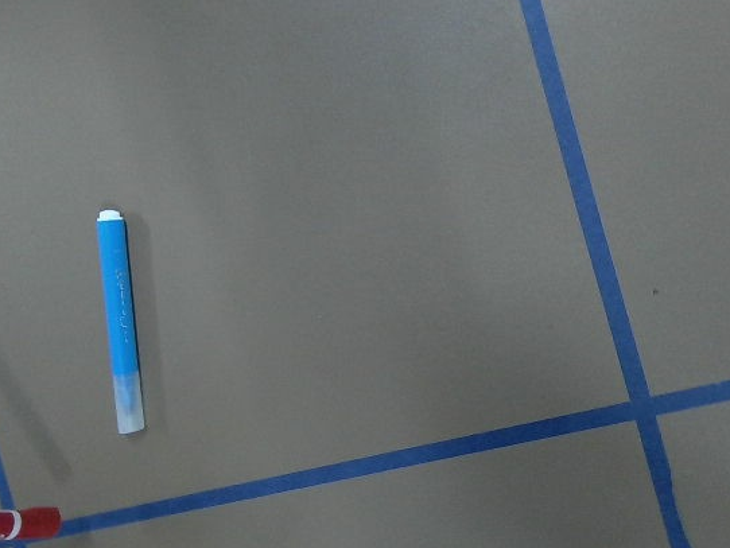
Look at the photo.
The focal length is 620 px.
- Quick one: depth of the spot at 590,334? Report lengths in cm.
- approx. 32.9cm
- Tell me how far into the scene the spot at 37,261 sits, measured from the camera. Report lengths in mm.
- approx. 390mm
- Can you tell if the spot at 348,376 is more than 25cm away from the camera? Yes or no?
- yes
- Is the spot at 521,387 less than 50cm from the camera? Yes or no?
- yes
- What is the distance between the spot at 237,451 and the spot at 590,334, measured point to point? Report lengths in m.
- approx. 0.212m
